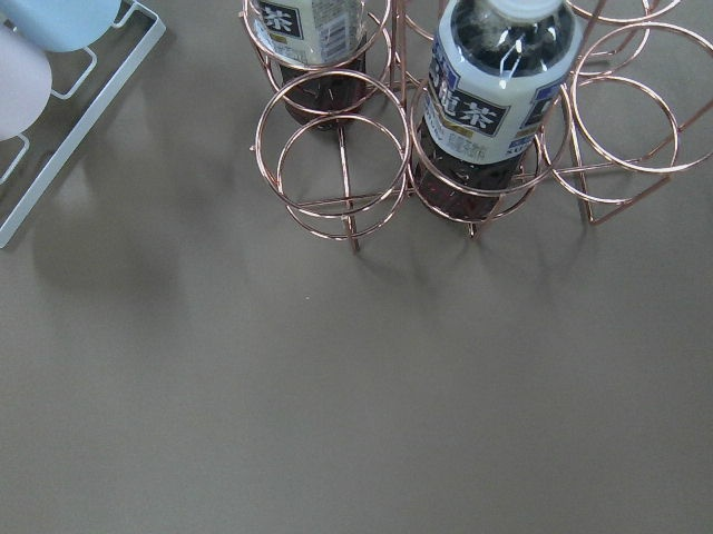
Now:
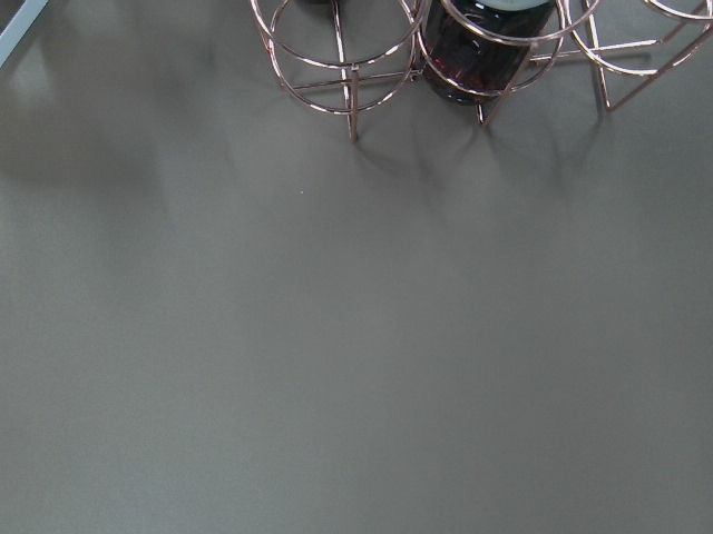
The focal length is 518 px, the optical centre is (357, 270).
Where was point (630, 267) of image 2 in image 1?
[615, 373]
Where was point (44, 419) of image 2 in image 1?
[70, 505]
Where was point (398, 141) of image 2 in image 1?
[396, 252]
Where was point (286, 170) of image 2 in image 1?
[294, 278]
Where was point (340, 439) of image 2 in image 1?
out of view
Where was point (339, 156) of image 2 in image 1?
[342, 265]
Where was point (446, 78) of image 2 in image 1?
[434, 208]
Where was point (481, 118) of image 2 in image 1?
[472, 233]
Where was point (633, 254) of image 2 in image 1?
[618, 360]
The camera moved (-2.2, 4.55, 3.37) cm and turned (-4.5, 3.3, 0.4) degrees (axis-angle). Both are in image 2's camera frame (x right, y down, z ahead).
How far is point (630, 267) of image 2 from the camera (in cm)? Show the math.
In image 1: (615, 373)
Lens distortion: small
Without the rotation = (615, 373) rotated by (4.5, -3.3, -0.4) degrees = (576, 328)
Shift in y = 328 - 267 = 61 px
Pixels from centre = 328 - 270 = 58 px
Depth = (focal length * move down - pixels from centre * move ahead) / shift = (518 * 4.55 - 58 * 3.37) / 61 = (2356.9 - 195.46) / 61 = 2161.44 / 61 = 35.4 cm
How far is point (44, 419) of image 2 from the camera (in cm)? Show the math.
In image 1: (70, 505)
Lens distortion: small
Without the rotation = (70, 505) rotated by (4.5, -3.3, -0.4) degrees = (41, 467)
Shift in y = 467 - 419 = 48 px
Pixels from centre = 467 - 270 = 197 px
Depth = (focal length * move down - pixels from centre * move ahead) / shift = (518 * 4.55 - 197 * 3.37) / 48 = (2356.9 - 663.89) / 48 = 1693.01 / 48 = 35.3 cm
